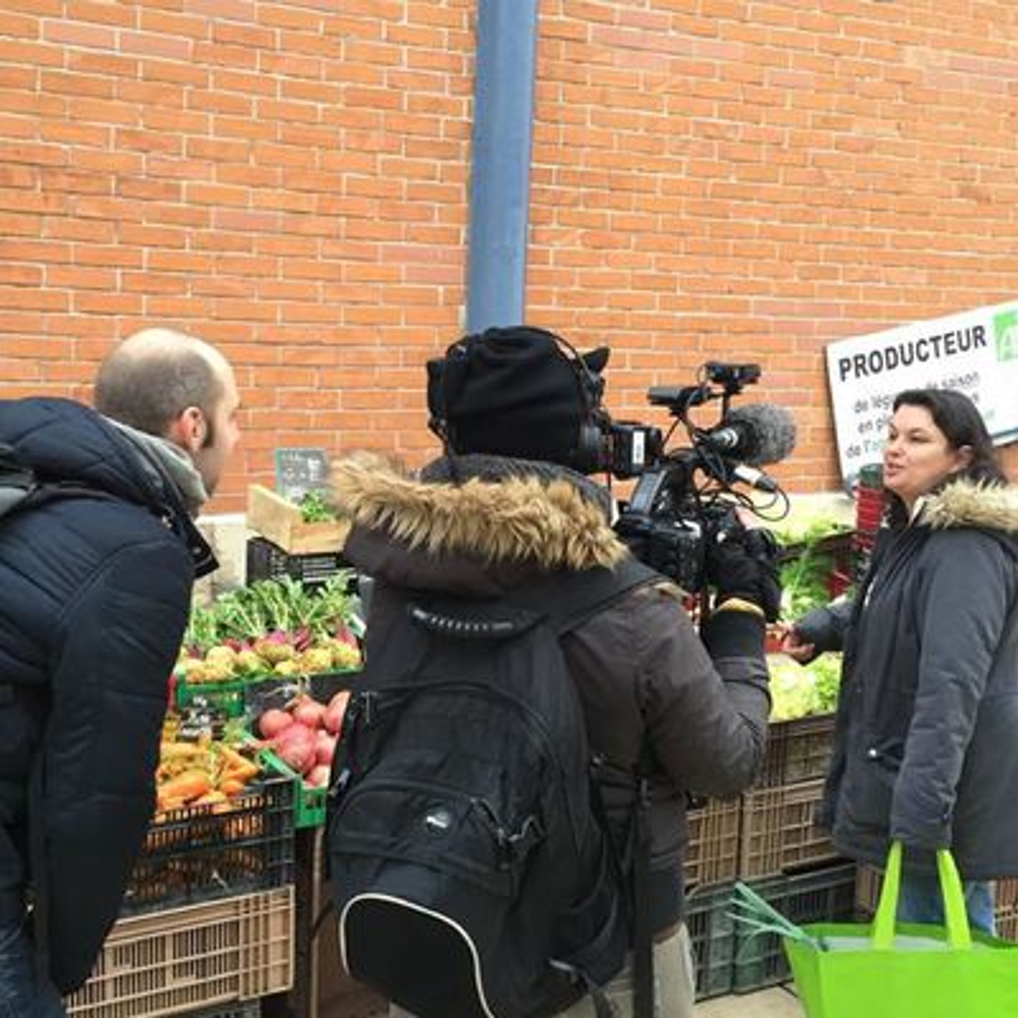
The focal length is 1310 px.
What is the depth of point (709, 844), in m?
4.121
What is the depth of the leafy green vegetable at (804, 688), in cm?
444.1
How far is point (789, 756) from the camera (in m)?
4.246
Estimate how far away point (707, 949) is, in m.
4.219
